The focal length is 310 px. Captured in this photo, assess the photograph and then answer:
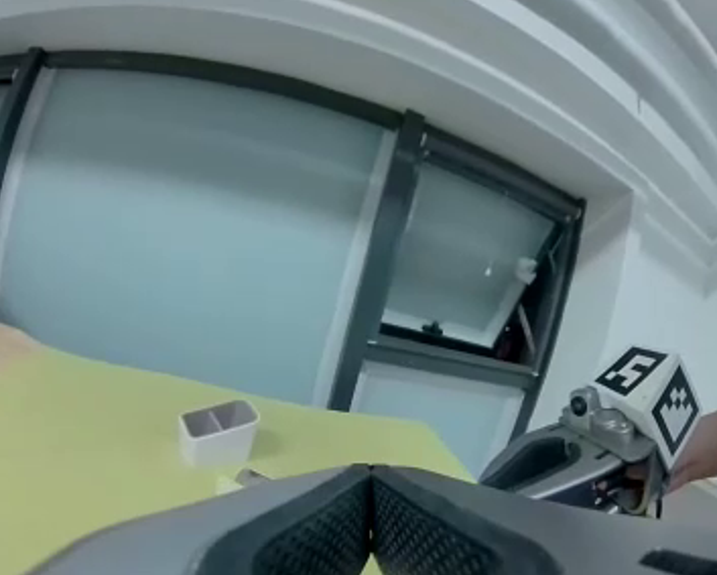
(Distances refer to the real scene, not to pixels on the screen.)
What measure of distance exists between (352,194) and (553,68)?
855mm

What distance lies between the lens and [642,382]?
181 millimetres

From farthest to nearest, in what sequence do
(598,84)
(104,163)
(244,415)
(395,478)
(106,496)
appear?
(104,163) > (598,84) > (244,415) > (106,496) > (395,478)

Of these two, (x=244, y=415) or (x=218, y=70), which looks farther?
(x=218, y=70)

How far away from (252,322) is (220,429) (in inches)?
26.07

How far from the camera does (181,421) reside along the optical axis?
1.485 feet

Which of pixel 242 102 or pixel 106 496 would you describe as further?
pixel 242 102

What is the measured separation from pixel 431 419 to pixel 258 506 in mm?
1314

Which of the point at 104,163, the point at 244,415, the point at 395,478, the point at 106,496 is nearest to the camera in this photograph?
the point at 395,478

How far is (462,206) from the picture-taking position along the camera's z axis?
50.95 inches

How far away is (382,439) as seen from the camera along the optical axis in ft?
2.325

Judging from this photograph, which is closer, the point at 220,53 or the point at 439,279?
the point at 220,53

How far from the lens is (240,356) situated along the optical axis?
111.7 cm

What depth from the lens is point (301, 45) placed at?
0.845 meters

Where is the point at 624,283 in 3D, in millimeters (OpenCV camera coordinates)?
(1045, -36, 981)

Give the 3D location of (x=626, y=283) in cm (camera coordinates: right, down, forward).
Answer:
(106.0, -3.7, 98.4)

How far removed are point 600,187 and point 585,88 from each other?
427mm

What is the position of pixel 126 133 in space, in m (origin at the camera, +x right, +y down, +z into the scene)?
(-0.910, -0.627, 0.995)

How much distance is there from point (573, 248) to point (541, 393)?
2.226ft

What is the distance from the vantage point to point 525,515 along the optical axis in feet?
0.192

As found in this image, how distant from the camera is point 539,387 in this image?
122.1 cm

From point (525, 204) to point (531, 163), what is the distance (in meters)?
0.200

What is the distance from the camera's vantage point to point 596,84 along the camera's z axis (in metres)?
0.815
